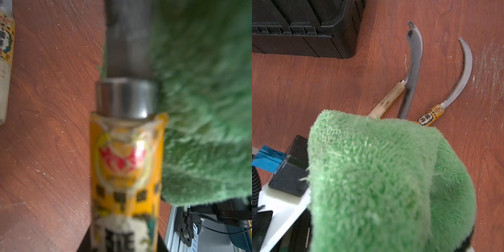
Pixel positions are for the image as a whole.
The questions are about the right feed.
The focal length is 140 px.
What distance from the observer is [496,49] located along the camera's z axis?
1.059ft

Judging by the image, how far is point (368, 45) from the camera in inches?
14.30

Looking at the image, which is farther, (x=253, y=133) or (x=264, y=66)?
(x=264, y=66)

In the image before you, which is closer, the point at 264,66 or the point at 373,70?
the point at 373,70

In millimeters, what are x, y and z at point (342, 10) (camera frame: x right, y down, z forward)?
(-66, -198, 253)

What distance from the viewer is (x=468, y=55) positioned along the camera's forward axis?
12.57 inches

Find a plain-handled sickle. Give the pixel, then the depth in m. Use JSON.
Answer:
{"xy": [388, 99], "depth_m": 0.313}

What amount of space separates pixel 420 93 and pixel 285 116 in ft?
1.132

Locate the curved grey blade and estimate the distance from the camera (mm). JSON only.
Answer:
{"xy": [413, 63], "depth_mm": 336}

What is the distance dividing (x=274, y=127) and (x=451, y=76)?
0.450 meters

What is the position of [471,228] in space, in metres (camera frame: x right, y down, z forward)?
(0.048, 0.049, 0.077)

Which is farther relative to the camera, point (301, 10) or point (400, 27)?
point (400, 27)

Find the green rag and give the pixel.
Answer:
(382, 185)

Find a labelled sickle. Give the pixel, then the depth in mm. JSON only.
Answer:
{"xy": [461, 81], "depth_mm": 310}

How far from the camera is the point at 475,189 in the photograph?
0.279m

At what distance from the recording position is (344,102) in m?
0.343

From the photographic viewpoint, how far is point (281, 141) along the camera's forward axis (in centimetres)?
34.7

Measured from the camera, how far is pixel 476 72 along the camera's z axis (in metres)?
0.318

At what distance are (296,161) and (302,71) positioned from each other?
1.155 feet

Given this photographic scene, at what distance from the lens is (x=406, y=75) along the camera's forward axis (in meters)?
0.334

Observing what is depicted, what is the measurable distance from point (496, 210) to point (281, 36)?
52.4 cm
